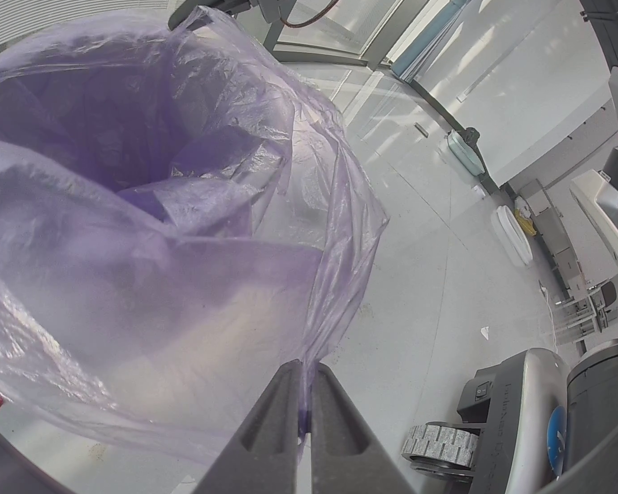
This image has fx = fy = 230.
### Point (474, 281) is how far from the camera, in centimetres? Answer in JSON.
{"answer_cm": 74.3}

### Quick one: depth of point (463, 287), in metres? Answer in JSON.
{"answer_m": 0.668}

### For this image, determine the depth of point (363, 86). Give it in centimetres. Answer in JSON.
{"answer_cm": 119.6}

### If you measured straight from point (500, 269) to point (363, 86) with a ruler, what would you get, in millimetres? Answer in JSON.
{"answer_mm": 1263}

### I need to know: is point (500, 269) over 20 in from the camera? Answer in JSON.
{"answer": true}

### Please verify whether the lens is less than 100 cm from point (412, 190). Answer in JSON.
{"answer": true}

